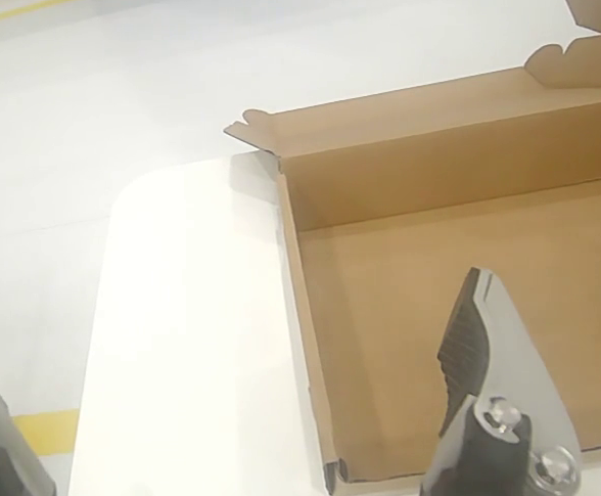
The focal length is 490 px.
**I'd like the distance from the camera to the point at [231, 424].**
Somewhere near 31.9cm.

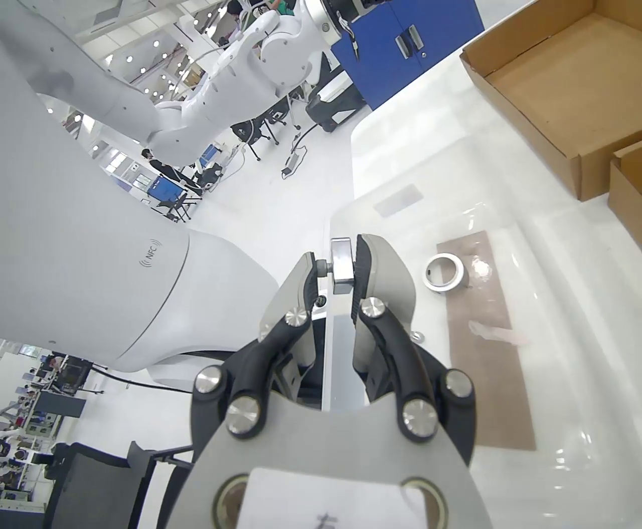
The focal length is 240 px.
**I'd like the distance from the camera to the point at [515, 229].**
Somewhere near 26.8cm.

